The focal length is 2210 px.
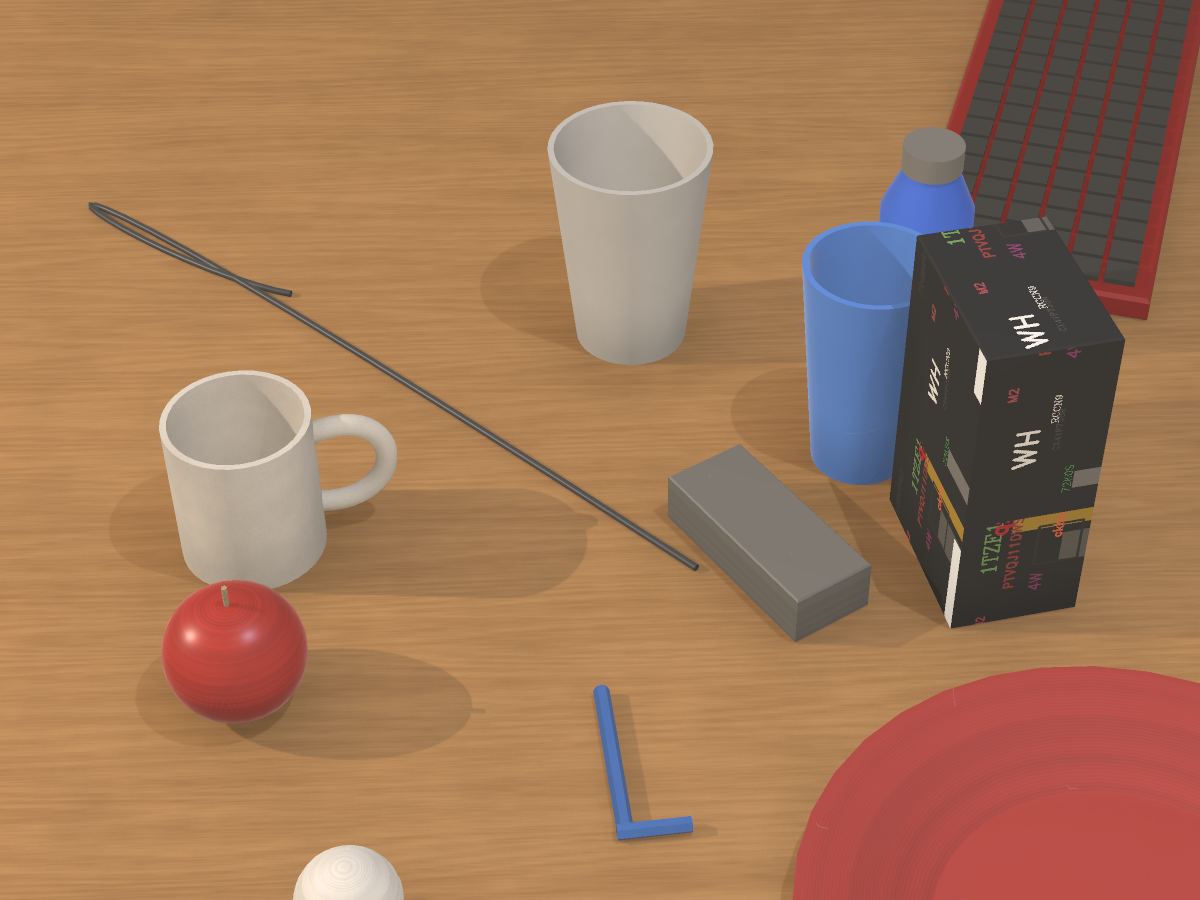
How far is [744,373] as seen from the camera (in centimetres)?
112.6

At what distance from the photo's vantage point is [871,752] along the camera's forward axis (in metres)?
0.912

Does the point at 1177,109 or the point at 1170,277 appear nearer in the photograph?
the point at 1170,277

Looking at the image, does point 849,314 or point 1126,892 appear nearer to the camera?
point 1126,892

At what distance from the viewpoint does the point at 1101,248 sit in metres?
1.173

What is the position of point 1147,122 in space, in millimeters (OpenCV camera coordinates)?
(312, -186, 1261)

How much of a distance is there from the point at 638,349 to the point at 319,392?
0.534ft

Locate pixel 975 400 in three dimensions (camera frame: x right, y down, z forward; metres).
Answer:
(0.154, -0.020, 0.908)

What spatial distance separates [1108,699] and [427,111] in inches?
22.69

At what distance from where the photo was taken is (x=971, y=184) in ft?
3.995

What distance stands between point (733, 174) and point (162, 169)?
1.070 feet

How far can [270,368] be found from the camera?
1.133 m

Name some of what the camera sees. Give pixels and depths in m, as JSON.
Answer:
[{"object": "mug", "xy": [264, 496], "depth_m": 0.978}]

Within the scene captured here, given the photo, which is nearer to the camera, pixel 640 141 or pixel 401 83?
pixel 640 141

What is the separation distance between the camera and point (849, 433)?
40.89 inches

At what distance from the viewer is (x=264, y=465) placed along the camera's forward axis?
0.967 metres

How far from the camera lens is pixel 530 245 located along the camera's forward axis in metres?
1.209

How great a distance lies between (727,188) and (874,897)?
0.498 meters
